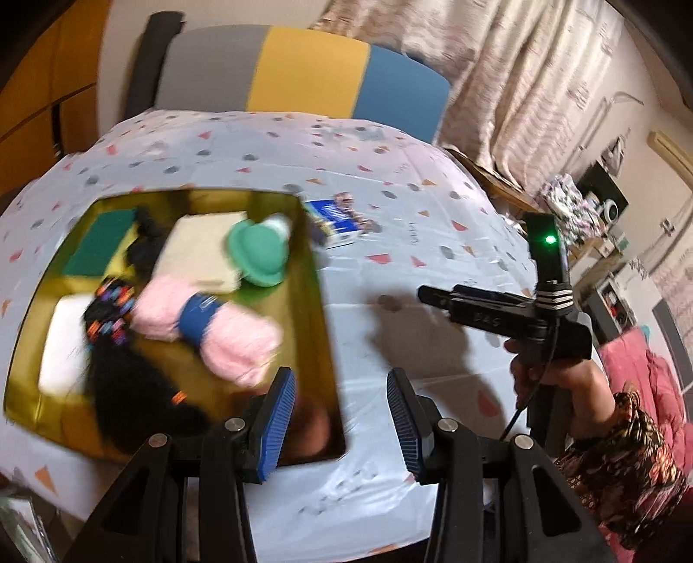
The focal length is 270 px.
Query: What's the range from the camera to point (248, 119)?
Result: 56.7 cm, roughly.
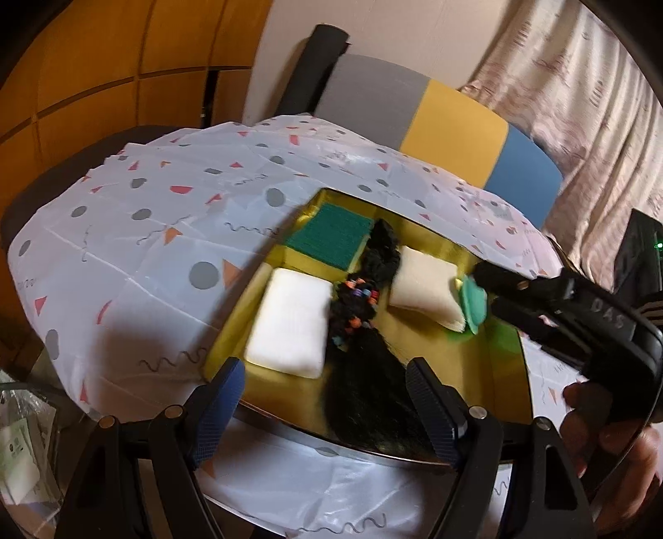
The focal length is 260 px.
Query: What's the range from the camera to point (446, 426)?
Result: 6.9 cm, roughly.
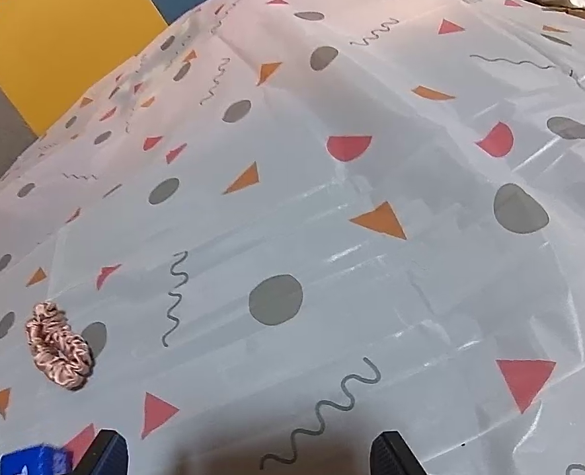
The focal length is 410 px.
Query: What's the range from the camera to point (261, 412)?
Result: 17.8 cm, roughly.
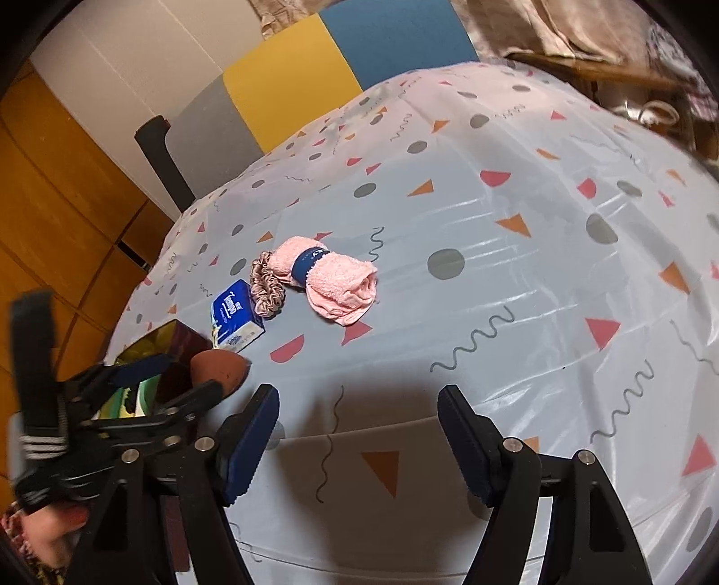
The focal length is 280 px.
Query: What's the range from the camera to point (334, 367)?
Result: 20.9 cm, roughly.
